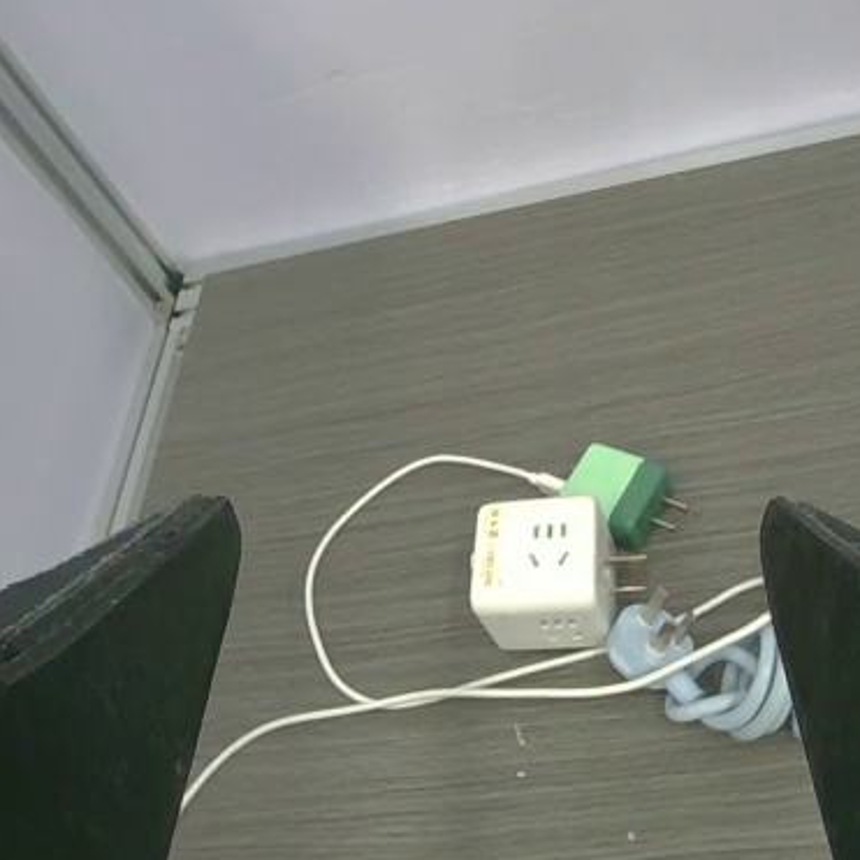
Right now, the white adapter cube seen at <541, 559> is 25.8 cm from the gripper tips.
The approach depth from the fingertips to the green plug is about 17.5 cm.
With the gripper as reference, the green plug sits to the right.
